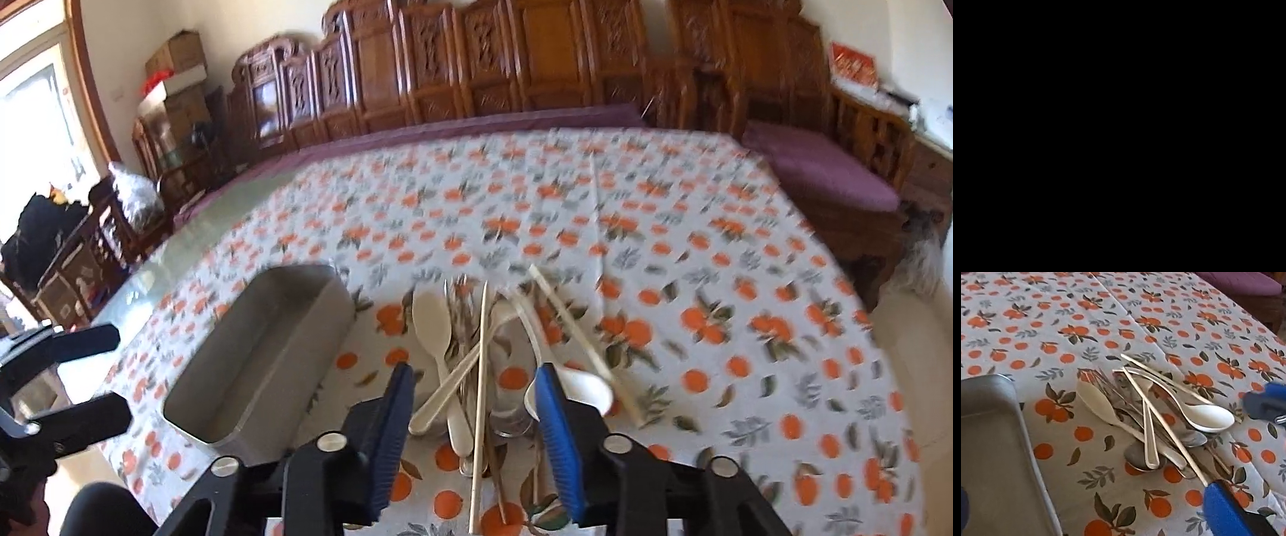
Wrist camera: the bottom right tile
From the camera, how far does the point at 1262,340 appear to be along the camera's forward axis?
545mm

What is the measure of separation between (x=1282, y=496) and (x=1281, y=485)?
0.63 inches

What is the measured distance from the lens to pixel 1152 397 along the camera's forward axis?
0.382 m

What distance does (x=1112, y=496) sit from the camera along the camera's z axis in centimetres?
27.7

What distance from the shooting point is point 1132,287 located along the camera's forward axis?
0.630 metres

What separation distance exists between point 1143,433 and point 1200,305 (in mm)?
402

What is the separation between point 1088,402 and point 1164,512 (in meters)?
0.157

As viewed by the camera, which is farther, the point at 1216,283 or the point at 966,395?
the point at 1216,283

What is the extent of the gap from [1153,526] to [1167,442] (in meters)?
0.100

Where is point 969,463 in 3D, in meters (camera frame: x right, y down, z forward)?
(-0.157, 0.063, 0.274)

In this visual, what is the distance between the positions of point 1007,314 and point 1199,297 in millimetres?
425

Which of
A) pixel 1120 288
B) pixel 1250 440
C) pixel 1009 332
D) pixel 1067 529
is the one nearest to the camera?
pixel 1067 529

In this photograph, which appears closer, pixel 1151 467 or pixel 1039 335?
pixel 1151 467

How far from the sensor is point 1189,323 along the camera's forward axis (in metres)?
0.542

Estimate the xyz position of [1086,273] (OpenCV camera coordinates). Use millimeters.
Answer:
(-82, -314, 663)

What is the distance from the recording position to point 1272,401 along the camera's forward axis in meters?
0.195

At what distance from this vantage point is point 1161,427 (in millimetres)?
335

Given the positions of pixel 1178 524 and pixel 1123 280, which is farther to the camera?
pixel 1123 280

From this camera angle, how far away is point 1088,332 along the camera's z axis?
1.545 feet

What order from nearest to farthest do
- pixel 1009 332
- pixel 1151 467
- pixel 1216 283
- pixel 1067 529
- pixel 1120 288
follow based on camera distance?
pixel 1067 529
pixel 1151 467
pixel 1009 332
pixel 1120 288
pixel 1216 283

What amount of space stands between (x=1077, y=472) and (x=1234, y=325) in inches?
17.78

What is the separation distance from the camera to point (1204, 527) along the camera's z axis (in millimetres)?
265

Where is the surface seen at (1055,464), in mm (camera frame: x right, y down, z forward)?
(-68, 62, 292)
